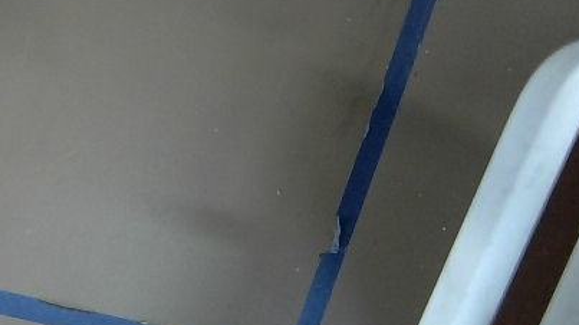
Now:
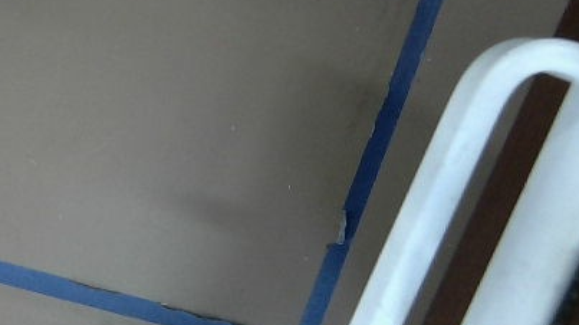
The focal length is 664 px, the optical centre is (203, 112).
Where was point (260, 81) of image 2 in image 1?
[245, 78]
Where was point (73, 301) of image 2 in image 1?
[45, 323]
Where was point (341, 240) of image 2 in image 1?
[335, 249]
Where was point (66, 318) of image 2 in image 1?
out of view
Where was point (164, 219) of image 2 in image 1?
[143, 231]
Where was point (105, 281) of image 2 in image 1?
[79, 300]
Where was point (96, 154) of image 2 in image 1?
[67, 161]
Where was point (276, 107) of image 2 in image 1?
[263, 106]
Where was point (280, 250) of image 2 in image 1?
[270, 262]
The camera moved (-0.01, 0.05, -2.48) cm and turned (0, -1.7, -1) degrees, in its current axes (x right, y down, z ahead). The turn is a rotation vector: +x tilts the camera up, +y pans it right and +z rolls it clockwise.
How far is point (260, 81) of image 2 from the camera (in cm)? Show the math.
In image 1: (245, 78)
Lens distortion: small
Corrected for the turn = (245, 78) rotated by (0, 1.7, 1) degrees = (265, 79)
Shift in x = 265 - 260 = 5 px, too small to triangulate
Depth by eye ~ 28.8 cm
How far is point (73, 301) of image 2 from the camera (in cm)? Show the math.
In image 1: (45, 323)
Lens distortion: small
Corrected for the turn = (45, 323) rotated by (0, 1.7, 1) degrees = (62, 319)
Shift in y = 319 - 301 = 18 px
Pixels from centre = 319 - 112 = 207 px
Depth = (focal length * move down - pixels from centre * move ahead) / shift = (664 * 0.05 - 207 * (-2.48)) / 18 = (33.2 - (-513.36)) / 18 = 546.56 / 18 = 30.4 cm
